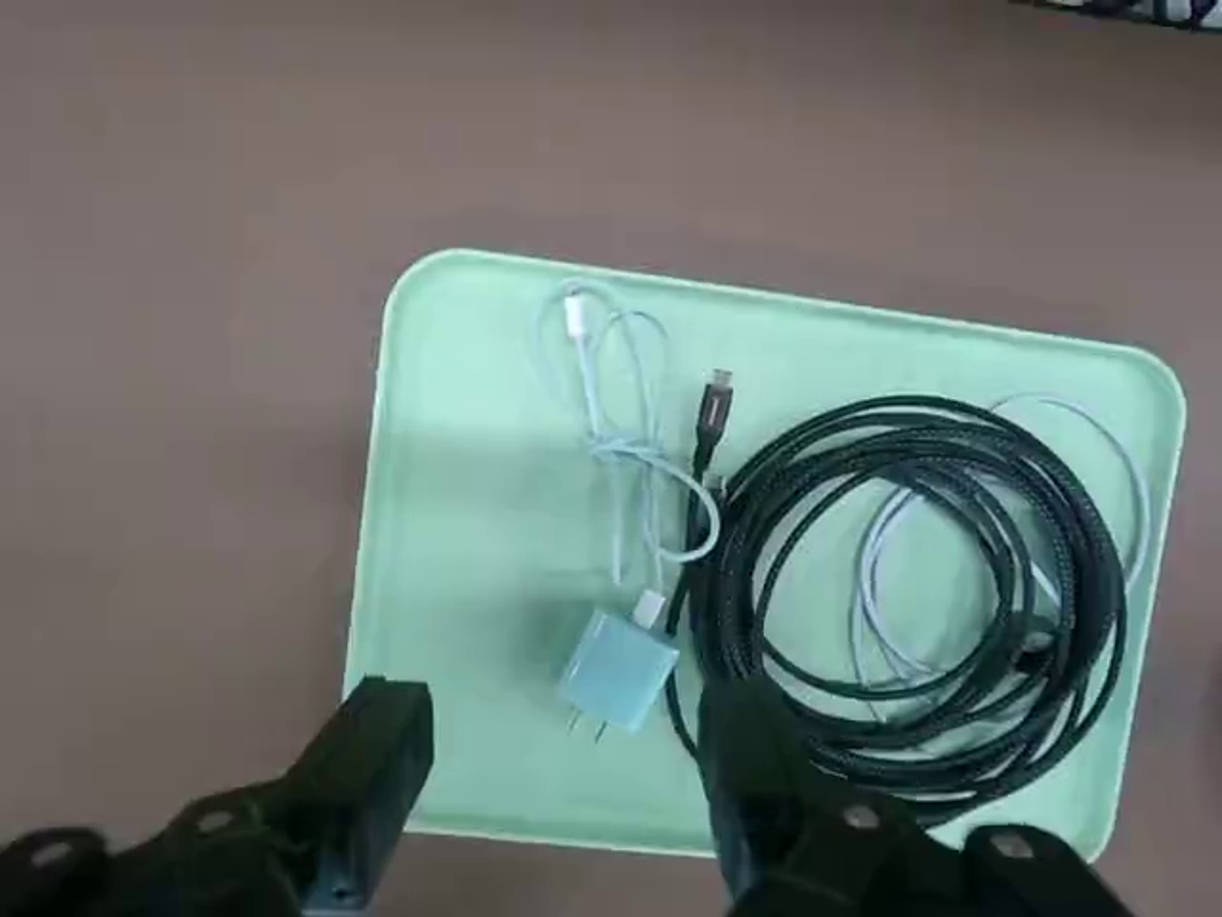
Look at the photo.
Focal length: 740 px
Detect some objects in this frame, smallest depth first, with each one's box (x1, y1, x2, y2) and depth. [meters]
light green tray: [346, 250, 1186, 858], 0.341 m
white usb cable: [535, 281, 720, 592], 0.344 m
white usb cable: [850, 392, 1151, 684], 0.353 m
black braided cable: [666, 395, 1127, 825], 0.356 m

